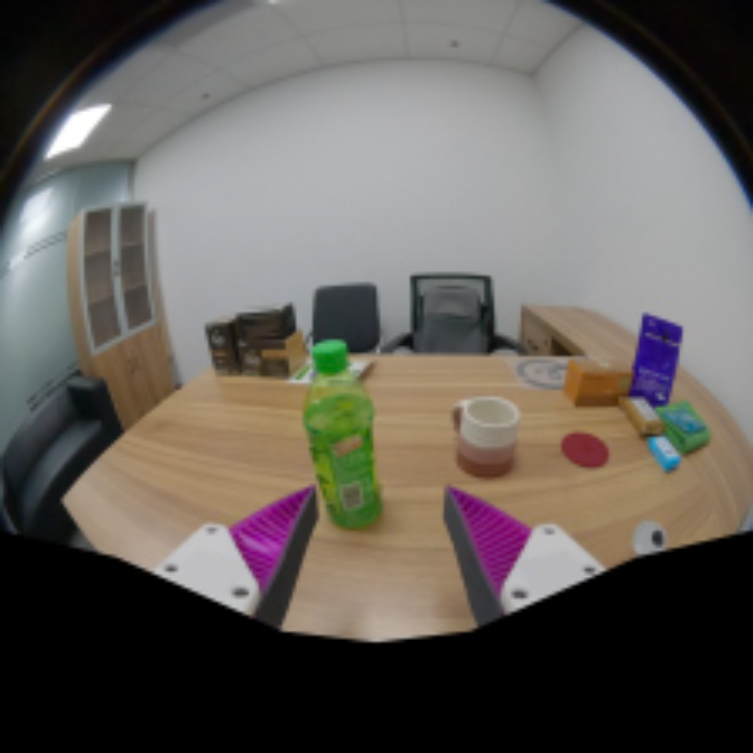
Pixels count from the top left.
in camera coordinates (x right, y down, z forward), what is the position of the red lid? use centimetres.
30.7, 11.4, 34.0
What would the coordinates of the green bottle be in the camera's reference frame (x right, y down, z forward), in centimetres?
-3.0, 2.9, 21.2
